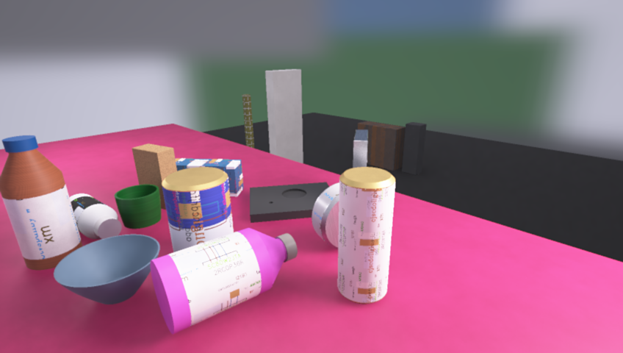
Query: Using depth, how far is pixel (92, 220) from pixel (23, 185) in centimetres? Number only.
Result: 9.6
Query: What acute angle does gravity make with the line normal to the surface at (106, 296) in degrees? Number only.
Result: 55
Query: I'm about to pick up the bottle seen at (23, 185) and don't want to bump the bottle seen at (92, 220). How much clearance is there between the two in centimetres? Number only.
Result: 0.4
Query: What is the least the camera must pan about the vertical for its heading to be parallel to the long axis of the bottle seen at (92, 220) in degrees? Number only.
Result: 51
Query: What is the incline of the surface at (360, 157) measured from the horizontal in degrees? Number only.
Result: 90
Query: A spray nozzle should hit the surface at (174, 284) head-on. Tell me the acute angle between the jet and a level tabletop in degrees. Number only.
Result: 46
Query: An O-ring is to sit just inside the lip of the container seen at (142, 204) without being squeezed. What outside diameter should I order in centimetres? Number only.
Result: 5.5
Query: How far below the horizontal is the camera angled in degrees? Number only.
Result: 20
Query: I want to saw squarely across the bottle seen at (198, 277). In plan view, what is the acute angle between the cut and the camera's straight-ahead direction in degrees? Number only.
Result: 37
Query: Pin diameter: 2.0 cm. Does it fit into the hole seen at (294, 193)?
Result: Yes.
